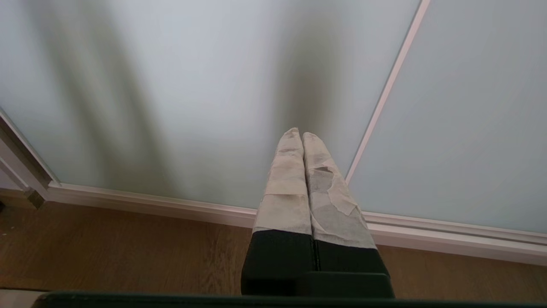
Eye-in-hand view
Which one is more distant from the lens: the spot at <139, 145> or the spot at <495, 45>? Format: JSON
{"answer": "spot at <139, 145>"}
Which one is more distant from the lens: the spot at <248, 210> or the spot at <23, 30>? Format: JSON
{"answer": "spot at <248, 210>"}
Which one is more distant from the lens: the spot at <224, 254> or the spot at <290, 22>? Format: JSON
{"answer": "spot at <224, 254>"}
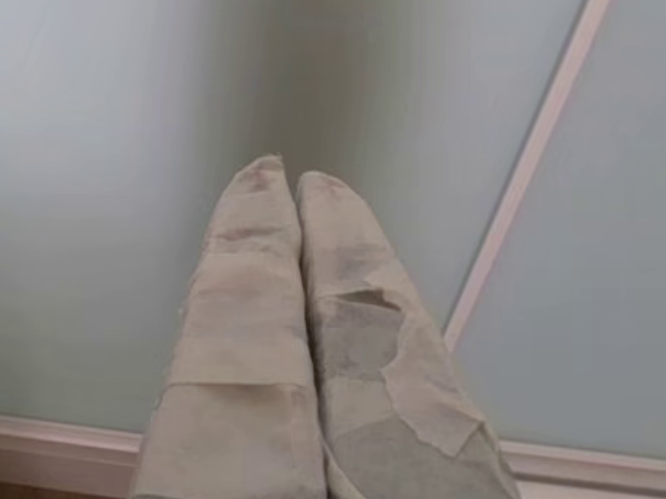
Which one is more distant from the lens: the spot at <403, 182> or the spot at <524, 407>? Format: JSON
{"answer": "spot at <524, 407>"}
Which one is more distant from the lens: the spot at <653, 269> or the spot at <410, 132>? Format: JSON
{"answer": "spot at <653, 269>"}
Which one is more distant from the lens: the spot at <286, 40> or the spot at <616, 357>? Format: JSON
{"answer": "spot at <616, 357>"}
